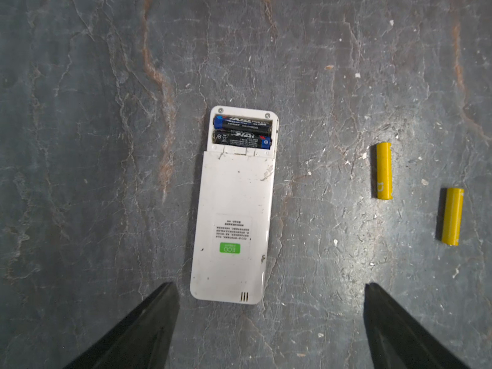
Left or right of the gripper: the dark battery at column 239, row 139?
left
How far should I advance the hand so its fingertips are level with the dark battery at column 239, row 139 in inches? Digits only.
3.7
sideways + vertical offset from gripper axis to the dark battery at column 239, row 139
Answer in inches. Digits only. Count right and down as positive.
[-0.8, -1.7]
